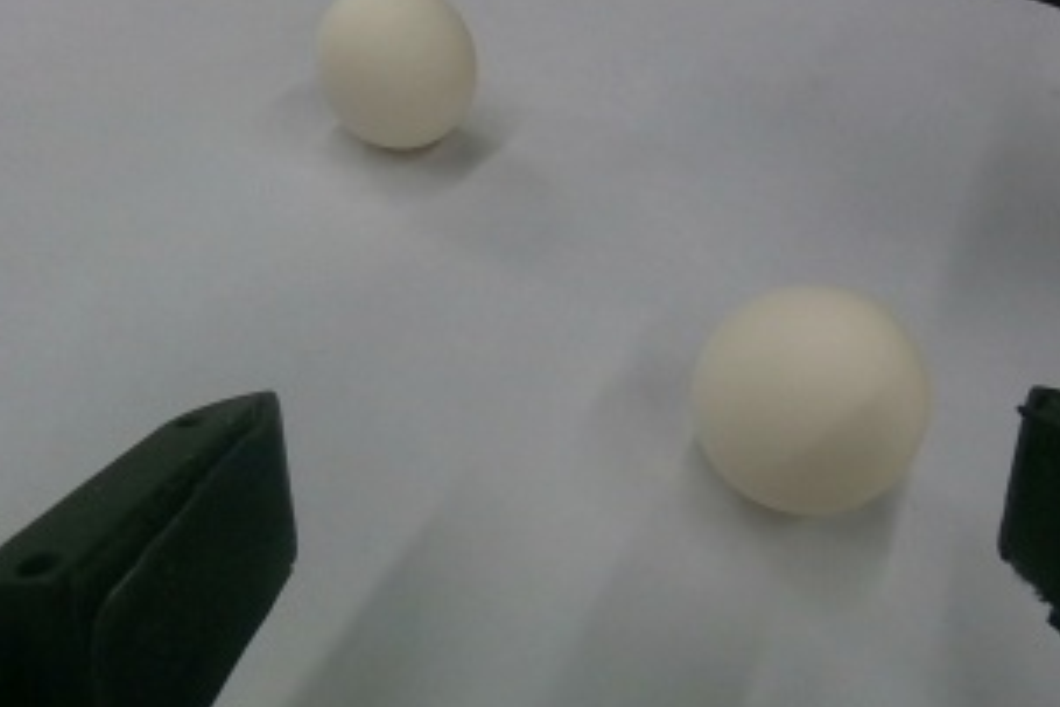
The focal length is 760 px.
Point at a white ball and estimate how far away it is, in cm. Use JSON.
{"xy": [809, 376], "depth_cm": 11.8}
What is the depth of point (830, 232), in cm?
20.2
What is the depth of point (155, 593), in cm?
6.4
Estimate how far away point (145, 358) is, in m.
0.147
